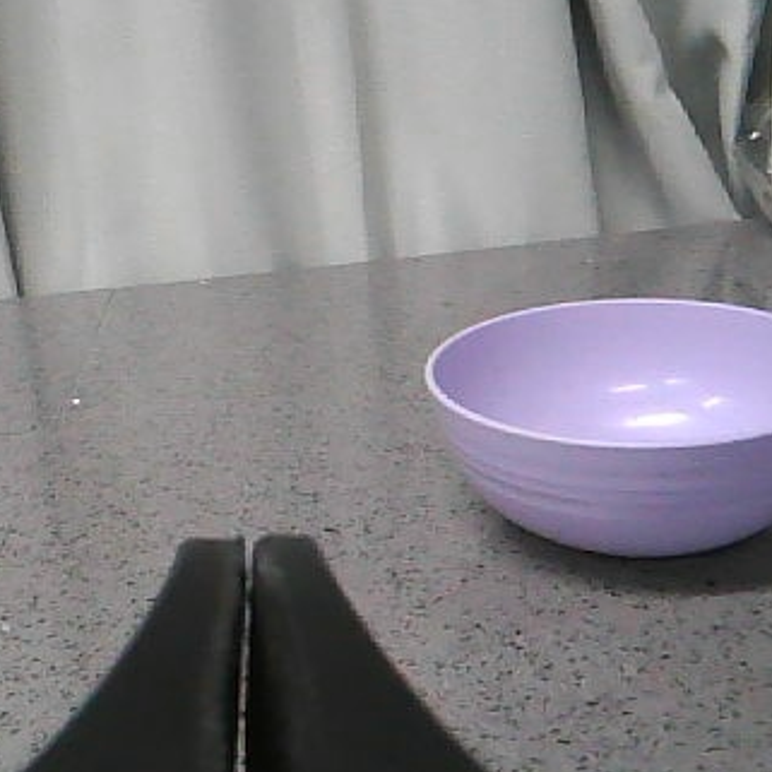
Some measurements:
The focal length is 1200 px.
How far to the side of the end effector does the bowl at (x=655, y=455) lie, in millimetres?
Approximately 122 millimetres right.

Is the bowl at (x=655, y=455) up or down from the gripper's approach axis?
It's down.

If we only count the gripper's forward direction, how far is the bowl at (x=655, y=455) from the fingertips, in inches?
8.2 inches ahead.

